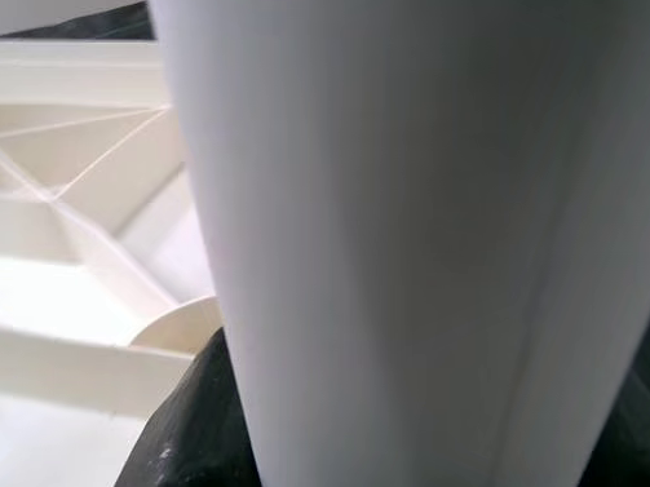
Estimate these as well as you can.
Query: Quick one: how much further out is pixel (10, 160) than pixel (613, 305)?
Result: The gap is 9.0 in.
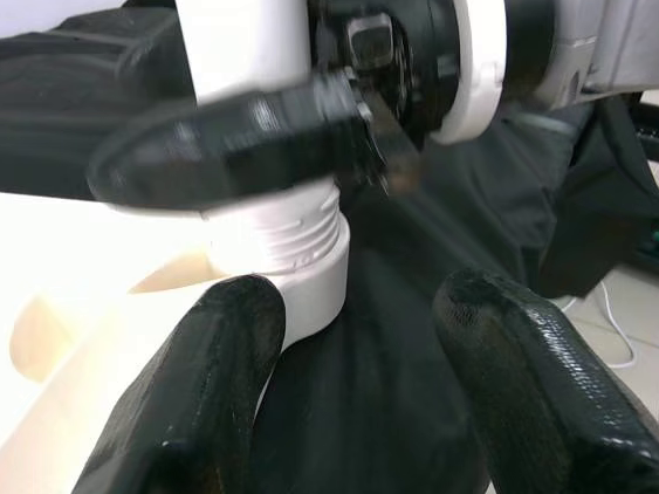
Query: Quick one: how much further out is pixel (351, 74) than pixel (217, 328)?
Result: The gap is 1.9 in.
